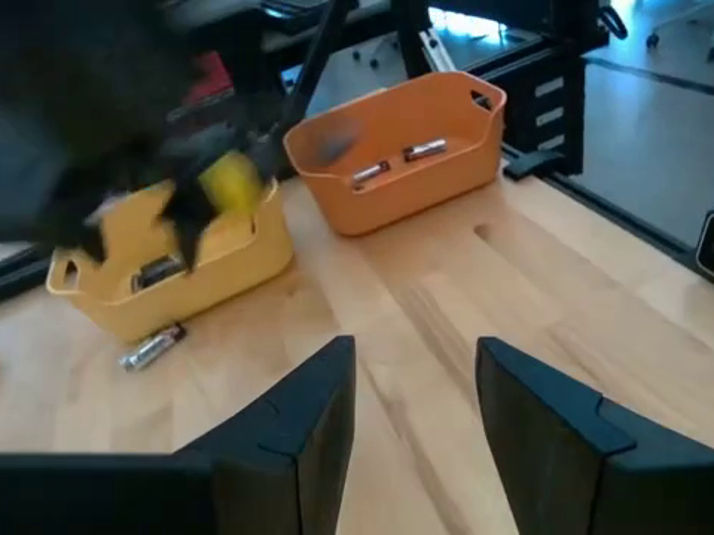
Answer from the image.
Describe the battery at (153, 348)'s position with the gripper's fingertips as the reference point: three values x, y, z in centimeters, camera axes x right, y down, z forward. (-20.1, 4.5, 29.5)
